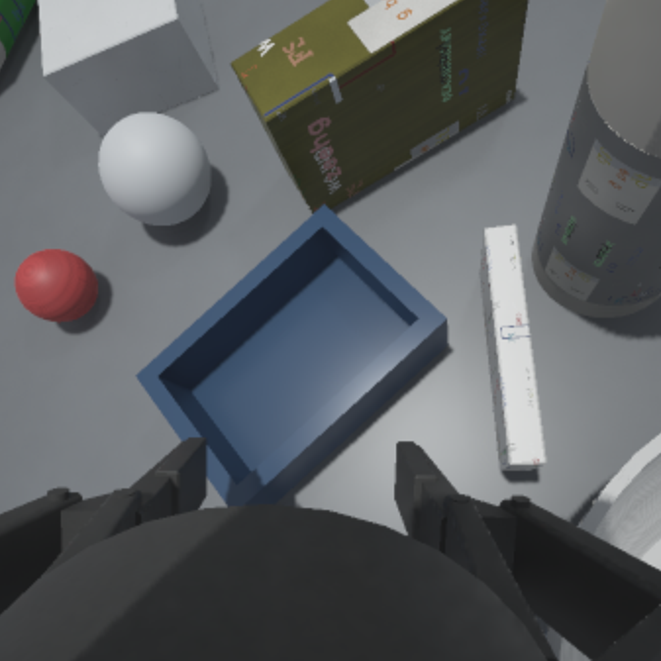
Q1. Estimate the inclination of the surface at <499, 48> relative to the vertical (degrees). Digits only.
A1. 0

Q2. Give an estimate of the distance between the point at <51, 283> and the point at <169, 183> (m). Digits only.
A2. 0.08

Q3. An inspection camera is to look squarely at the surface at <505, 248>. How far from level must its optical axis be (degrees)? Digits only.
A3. 90

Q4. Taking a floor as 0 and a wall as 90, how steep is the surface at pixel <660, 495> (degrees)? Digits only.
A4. 61

